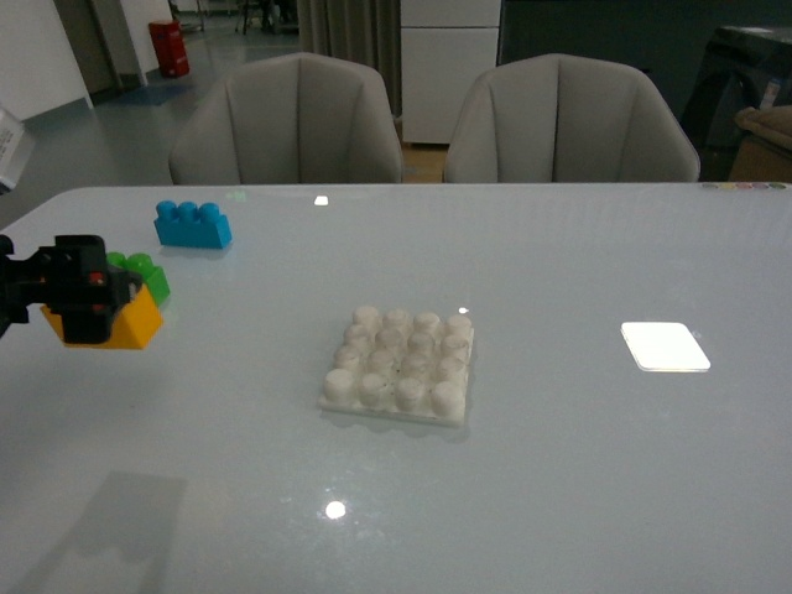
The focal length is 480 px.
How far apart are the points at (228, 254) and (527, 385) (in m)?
0.427
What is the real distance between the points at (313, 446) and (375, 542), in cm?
10.2
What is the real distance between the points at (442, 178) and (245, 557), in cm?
75.3
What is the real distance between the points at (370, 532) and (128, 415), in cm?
25.6
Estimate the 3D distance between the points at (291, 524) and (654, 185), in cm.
95.3
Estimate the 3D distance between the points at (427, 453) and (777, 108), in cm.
189.8
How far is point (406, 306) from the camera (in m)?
0.573
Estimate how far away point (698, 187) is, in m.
0.888
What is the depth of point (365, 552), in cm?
32.5
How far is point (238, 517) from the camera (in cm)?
35.2
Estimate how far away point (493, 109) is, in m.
0.972
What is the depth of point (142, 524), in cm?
38.0
